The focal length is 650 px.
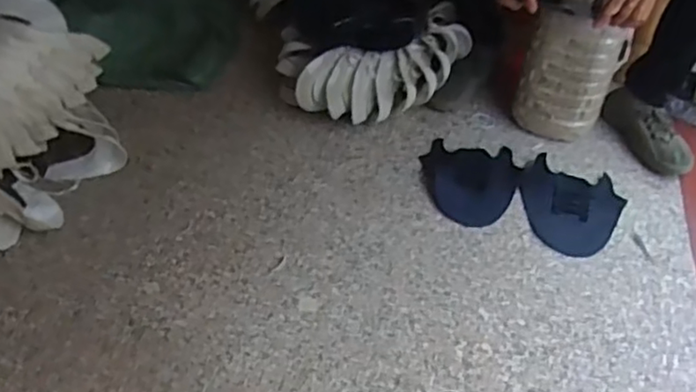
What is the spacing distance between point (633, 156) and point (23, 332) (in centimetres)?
126.0

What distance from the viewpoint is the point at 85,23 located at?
1.634 meters

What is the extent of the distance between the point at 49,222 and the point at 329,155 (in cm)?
55.1

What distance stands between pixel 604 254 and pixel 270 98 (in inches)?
30.98

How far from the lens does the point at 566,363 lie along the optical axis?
1.002 meters

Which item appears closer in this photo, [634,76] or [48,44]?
[48,44]

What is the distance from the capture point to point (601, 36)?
131.9 cm

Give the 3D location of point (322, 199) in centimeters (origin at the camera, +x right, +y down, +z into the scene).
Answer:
(-4.9, 0.7, 124.6)

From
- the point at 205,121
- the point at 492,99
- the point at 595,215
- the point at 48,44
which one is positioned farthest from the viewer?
the point at 492,99

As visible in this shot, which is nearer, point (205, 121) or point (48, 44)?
point (48, 44)

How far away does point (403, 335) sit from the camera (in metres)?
1.015

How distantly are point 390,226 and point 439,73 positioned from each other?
1.465ft

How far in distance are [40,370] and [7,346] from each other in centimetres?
6.9

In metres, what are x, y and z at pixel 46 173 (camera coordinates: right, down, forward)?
(-0.576, -0.044, 1.222)

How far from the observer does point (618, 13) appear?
3.663 feet

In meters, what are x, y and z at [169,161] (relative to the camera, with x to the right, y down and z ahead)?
(-0.359, -0.069, 1.294)

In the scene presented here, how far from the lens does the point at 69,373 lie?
916 millimetres

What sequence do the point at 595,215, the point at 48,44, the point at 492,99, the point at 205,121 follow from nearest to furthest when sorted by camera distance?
the point at 48,44
the point at 595,215
the point at 205,121
the point at 492,99

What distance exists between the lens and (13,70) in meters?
1.078

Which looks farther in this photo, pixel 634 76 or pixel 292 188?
pixel 634 76

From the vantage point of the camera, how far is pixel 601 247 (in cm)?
121.4

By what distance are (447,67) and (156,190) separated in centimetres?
70.0

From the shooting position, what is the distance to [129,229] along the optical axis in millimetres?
1140
